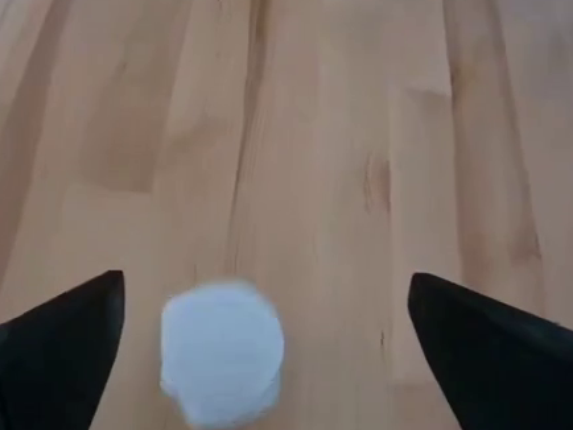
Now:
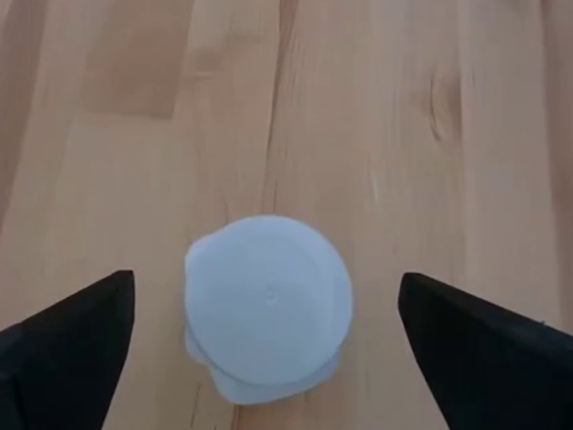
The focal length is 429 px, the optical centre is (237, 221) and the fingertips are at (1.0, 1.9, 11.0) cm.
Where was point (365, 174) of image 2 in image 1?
[311, 240]
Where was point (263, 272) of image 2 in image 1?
[220, 329]
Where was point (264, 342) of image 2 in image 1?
[220, 378]
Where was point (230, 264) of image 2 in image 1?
[197, 323]
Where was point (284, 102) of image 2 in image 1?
[245, 178]
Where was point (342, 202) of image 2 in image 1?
[291, 264]
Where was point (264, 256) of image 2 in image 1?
[222, 317]
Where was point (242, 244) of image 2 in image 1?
[204, 307]
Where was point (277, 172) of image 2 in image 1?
[238, 238]
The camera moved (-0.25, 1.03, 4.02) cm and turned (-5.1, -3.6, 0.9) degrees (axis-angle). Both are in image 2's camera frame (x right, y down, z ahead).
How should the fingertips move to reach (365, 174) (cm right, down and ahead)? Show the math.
Match in image 1: (311, 240)
Lens distortion: small
With the camera's turn undone = (311, 240) rotated by (5.1, 3.6, -0.9) degrees = (339, 200)
Disparity in x = 339 - 365 = -26 px
Pixels from centre = 339 - 237 = 102 px
Depth = (focal length · move right - pixels from centre · move ahead) / disparity = (429 · (-0.25) - 102 · 4.02) / (-26) = (-107.25 - 410.04) / (-26) = -517.29 / (-26) = 19.9 cm
Right of the camera = (x - centre x) · depth / focal length = (365 - 237) · 19.9 / 429 = 5.9 cm
Down from the camera = (y - centre y) · depth / focal length = (174 - 221) · 19.9 / 429 = -2.2 cm
Offset = (right, down, depth) - fingertips = (5.9, -2.2, 19.9) - (1.0, 1.9, 11.0) = (4.9, -4.1, 8.9) cm
If I closed now, would that point be between the fingertips? no
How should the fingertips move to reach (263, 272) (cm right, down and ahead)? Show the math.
Match in image 1: (220, 329)
Lens distortion: small
With the camera's turn undone = (220, 329) rotated by (5.1, 3.6, -0.9) degrees = (248, 289)
Disparity in y = 289 - 272 = 17 px
Pixels from centre = 289 - 221 = 68 px
Depth = (focal length · move down - pixels from centre · move ahead) / disparity = (429 · 1.03 - 68 · 4.02) / 17 = (441.87 - 273.36) / 17 = 168.51 / 17 = 9.9 cm
Right of the camera = (x - centre x) · depth / focal length = (263 - 237) · 9.9 / 429 = 0.6 cm
Down from the camera = (y - centre y) · depth / focal length = (272 - 221) · 9.9 / 429 = 1.2 cm
Offset = (right, down, depth) - fingertips = (0.6, 1.2, 9.9) - (1.0, 1.9, 11.0) = (-0.4, -0.7, -1.1) cm
If I closed now, would that point be between the fingertips? maybe
